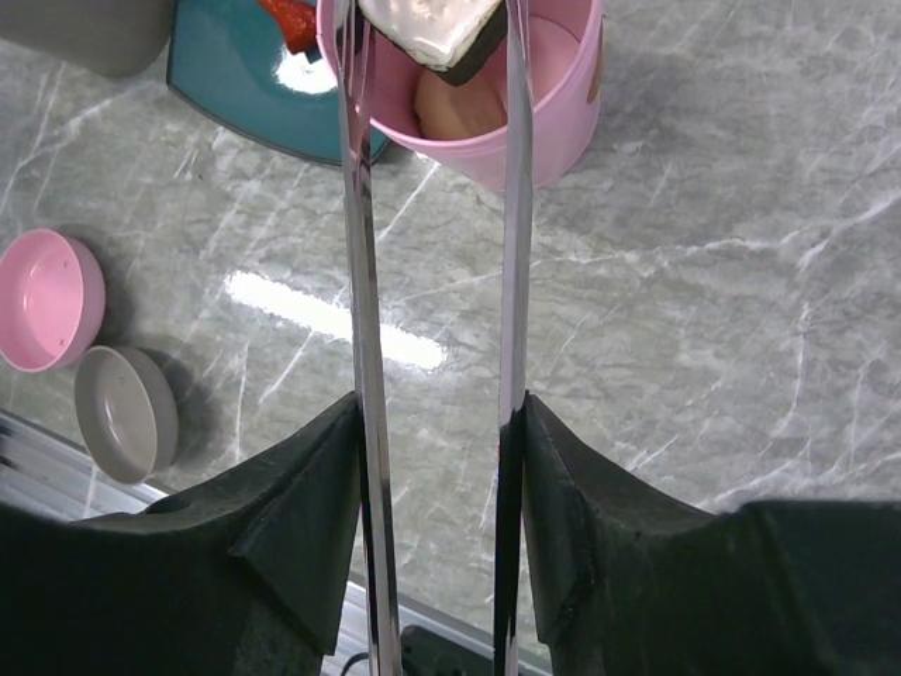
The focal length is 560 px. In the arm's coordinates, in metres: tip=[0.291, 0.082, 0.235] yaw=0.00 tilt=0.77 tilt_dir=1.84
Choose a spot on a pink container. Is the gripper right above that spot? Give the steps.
Pink container: pixel (565, 27)
Spot straight below the gripper: (543, 317)
Gap right in the picture ≈ 0.013 m
Gap up in the picture ≈ 0.173 m
Picture right, in the arm's axes = (cos(yaw), sin(yaw)) = (cos(0.00), sin(0.00)) = (1.000, 0.000)
Picture up, in the arm's axes = (-sin(yaw), cos(yaw)) = (0.000, 1.000)
Move = gap right * picture right + gap up * picture up = 0.013 * (1.000, 0.000) + 0.173 * (0.000, 1.000) = (0.013, 0.173) m
Goal = tip + move = (0.291, 0.082) + (0.013, 0.173) = (0.304, 0.255) m
Length of the move = sqrt(0.013^2 + 0.173^2) = 0.173 m
Lined up (within 0.02 m)? 0.173 >= 0.02, so no
